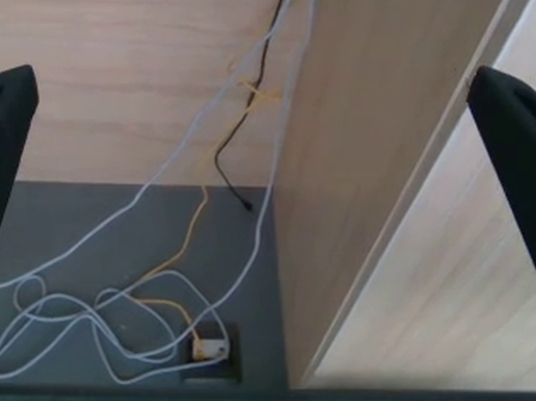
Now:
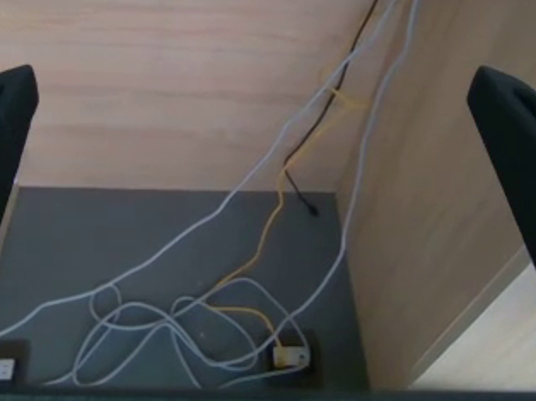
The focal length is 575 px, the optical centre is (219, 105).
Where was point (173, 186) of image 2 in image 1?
[107, 179]
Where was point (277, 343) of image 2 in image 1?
[194, 335]
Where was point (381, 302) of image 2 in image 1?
[295, 295]
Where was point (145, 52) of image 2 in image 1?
[61, 42]
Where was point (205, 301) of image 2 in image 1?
[130, 293]
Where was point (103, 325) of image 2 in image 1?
[24, 316]
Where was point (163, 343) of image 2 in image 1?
[82, 335]
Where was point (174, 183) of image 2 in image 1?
[108, 176]
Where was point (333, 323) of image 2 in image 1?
[256, 316]
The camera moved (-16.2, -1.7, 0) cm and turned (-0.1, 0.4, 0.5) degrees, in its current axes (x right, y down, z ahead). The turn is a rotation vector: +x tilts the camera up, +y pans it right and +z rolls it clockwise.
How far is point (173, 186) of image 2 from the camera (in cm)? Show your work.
In image 1: (107, 179)
Lens distortion: small
Without the rotation = (107, 179) rotated by (0.1, -0.4, -0.5) degrees = (104, 179)
Disparity in x = 104 - 173 = -69 px
Pixels from centre = 104 - 219 = -115 px
Depth = (focal length * move right - pixels from centre * move ahead) / disparity = (575 * (-16.2) - (-115) * 0) / (-69) = (-9315 - 0) / (-69) = -9315 / (-69) = 135.0 cm
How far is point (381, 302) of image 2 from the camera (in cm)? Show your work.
In image 1: (295, 295)
Lens distortion: small
Without the rotation = (295, 295) rotated by (0.1, -0.4, -0.5) degrees = (293, 293)
Disparity in x = 293 - 381 = -88 px
Pixels from centre = 293 - 219 = 74 px
Depth = (focal length * move right - pixels from centre * move ahead) / disparity = (575 * (-16.2) - 74 * 0) / (-88) = (-9315 - 0) / (-88) = -9315 / (-88) = 105.9 cm
